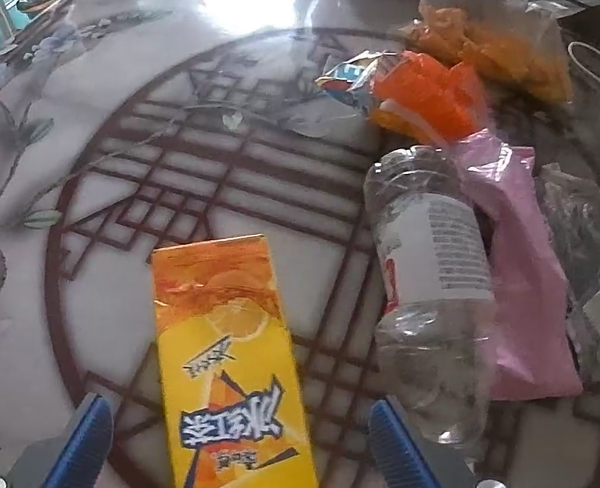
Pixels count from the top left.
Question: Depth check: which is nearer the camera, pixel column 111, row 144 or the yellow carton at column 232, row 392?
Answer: The yellow carton at column 232, row 392.

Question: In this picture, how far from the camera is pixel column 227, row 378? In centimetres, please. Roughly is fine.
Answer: 17 cm.

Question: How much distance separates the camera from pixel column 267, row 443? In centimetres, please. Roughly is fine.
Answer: 16 cm.

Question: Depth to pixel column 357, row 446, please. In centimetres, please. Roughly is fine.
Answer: 19 cm.

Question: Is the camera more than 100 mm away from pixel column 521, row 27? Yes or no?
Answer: Yes.

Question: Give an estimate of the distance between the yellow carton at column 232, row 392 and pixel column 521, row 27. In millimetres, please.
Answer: 386 mm.

